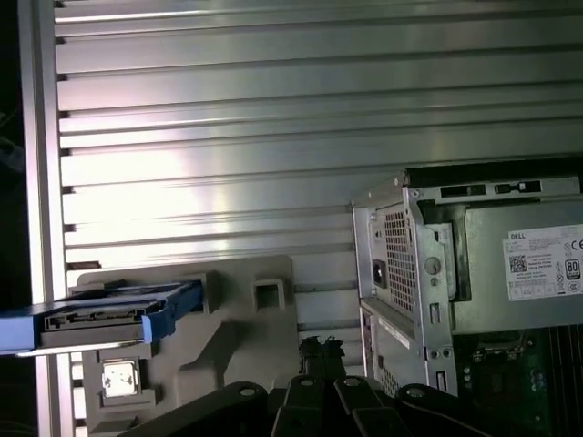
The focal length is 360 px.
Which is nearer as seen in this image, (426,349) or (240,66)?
(426,349)

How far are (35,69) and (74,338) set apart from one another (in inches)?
12.46

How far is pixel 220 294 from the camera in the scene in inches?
14.38

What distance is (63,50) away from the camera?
1.238 ft

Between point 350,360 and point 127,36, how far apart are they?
0.41 meters

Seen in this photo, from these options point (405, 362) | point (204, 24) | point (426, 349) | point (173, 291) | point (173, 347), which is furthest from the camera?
point (204, 24)

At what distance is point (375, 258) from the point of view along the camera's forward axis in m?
0.34

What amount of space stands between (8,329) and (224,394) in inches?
7.18

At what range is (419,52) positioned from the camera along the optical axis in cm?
38.5

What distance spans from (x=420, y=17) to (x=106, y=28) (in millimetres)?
338

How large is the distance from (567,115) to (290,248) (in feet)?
1.09

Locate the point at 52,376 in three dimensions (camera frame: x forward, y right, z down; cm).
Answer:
(36.5, -24.5, 15.7)

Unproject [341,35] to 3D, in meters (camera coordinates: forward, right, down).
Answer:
(0.384, 0.053, -0.202)

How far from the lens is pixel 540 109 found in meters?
0.39

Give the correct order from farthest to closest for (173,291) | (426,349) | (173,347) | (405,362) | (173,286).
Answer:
(173,347) → (173,286) → (173,291) → (405,362) → (426,349)

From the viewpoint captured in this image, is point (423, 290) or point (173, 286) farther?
point (173, 286)

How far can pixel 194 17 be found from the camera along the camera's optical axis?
382 millimetres

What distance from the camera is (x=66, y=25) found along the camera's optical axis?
0.38 metres

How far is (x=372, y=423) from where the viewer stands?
87mm

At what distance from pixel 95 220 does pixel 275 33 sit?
0.901ft

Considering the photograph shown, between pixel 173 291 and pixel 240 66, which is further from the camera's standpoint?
pixel 240 66

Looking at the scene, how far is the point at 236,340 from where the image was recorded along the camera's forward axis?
0.36 meters

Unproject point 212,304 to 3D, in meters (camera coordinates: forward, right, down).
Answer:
(0.341, -0.075, 0.077)
